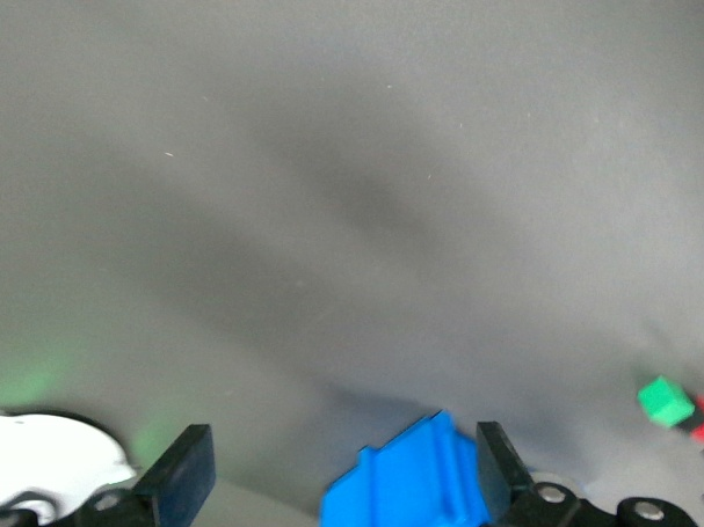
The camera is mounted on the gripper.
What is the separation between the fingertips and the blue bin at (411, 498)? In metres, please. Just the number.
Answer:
0.375
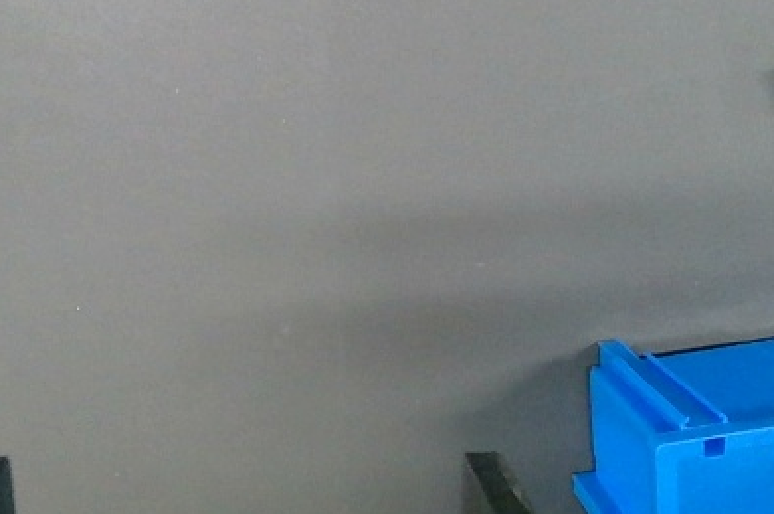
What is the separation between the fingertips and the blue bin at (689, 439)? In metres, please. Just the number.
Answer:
0.397
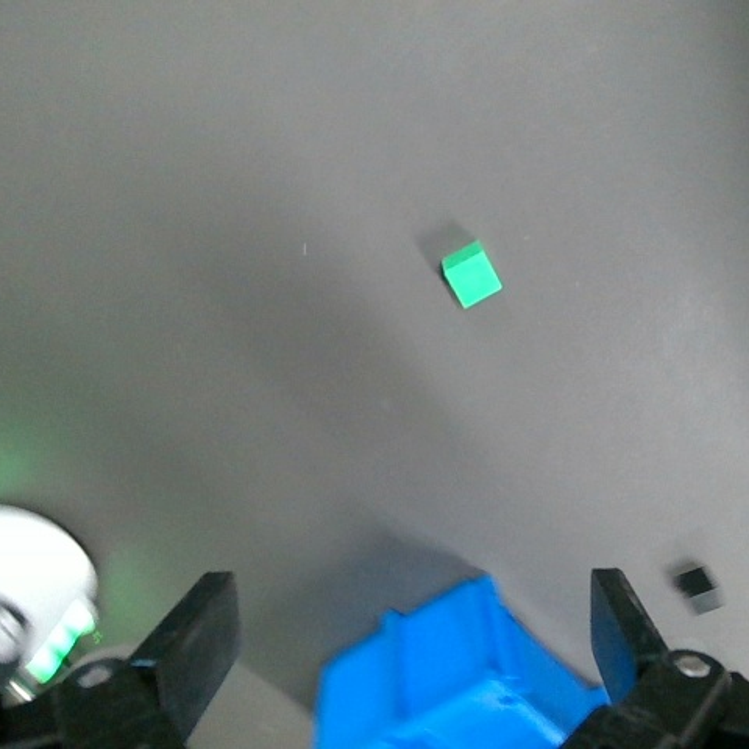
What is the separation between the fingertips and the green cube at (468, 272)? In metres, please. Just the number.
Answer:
0.358
